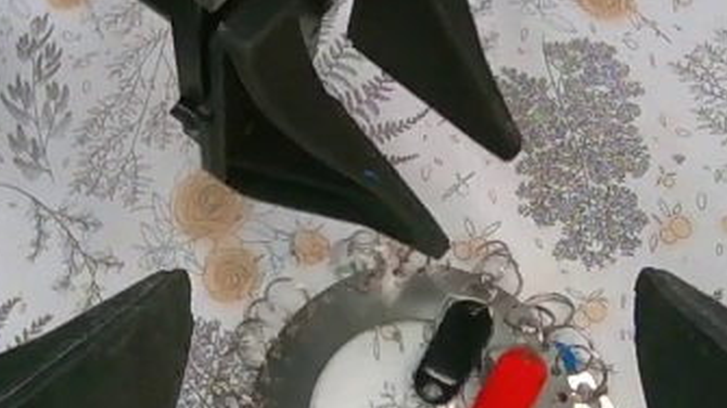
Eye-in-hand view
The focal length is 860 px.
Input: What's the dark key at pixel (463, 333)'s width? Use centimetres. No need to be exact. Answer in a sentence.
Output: Measured across, the dark key at pixel (463, 333) comes to 2 centimetres.
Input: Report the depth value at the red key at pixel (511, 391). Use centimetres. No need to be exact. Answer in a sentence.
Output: The red key at pixel (511, 391) lies at roughly 35 centimetres from the camera.
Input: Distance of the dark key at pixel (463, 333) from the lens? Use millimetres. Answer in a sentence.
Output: From where the picture was taken, the dark key at pixel (463, 333) is about 375 millimetres away.
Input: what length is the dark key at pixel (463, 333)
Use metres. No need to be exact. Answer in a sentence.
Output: Lengthwise, the dark key at pixel (463, 333) comes in at around 0.05 metres.
